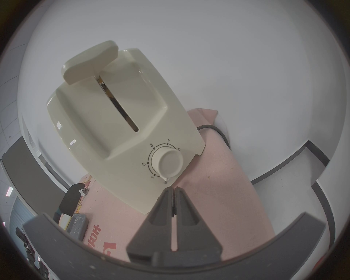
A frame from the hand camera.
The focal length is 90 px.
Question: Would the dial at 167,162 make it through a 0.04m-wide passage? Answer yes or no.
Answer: Yes.

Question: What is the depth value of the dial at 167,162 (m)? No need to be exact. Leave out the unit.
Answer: 0.09

